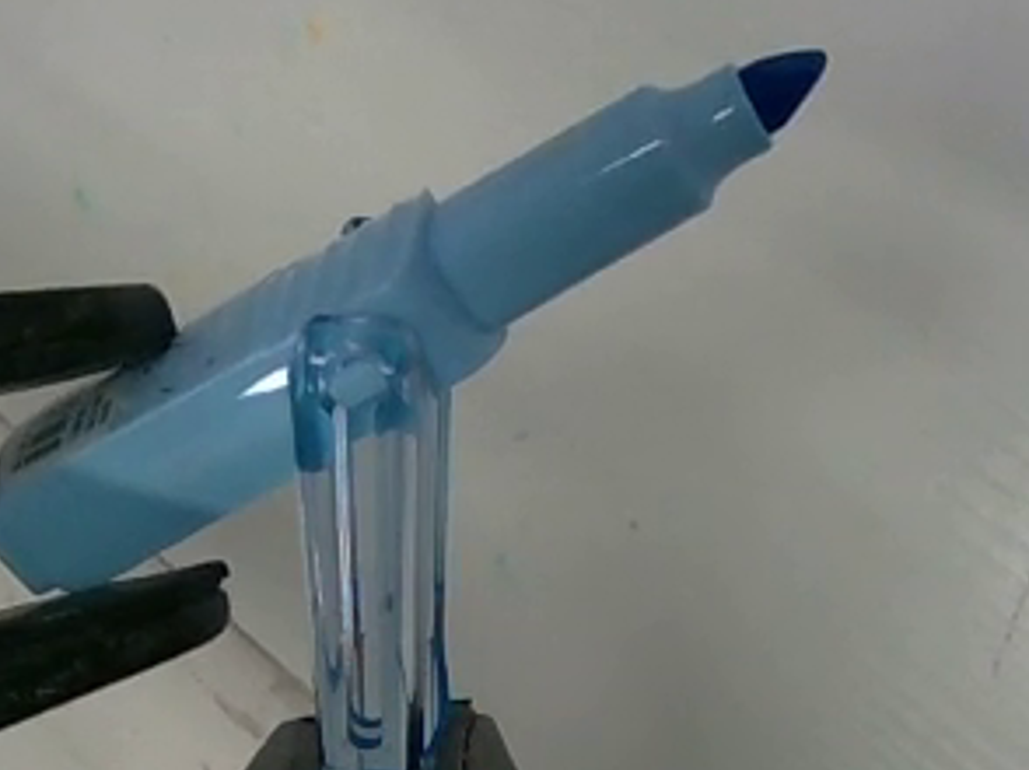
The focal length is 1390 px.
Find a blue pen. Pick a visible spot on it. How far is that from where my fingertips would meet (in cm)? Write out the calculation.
Where the fingertips would meet: at (392, 739), depth ≈ 14.9 cm
Blue pen: at (141, 460), depth ≈ 11.9 cm
Ahead = object depth - fingertip depth = 11.9 - 14.9 = -3.0 cm
Right of the fingertips ≈ -2.0 cm
Down from the fingertips ≈ -2.8 cm
Distance = sqrt(ahead^2 + right^2 + down^2) = sqrt((-3.0)^2 + (-2.0)^2 + (-2.8)^2) = 4.6 cm
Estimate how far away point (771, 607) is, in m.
0.26
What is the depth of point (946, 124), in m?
0.21
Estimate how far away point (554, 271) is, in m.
0.11
